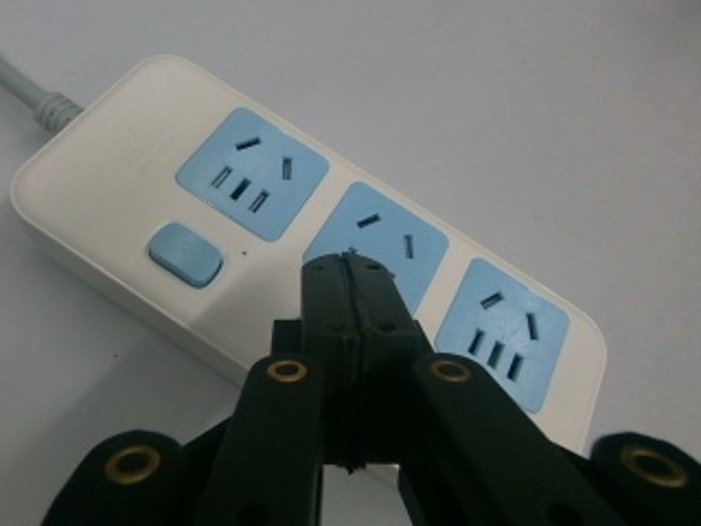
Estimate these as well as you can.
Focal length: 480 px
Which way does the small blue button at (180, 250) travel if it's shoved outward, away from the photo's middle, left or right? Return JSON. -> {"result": "left"}
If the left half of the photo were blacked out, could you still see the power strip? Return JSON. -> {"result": "no"}
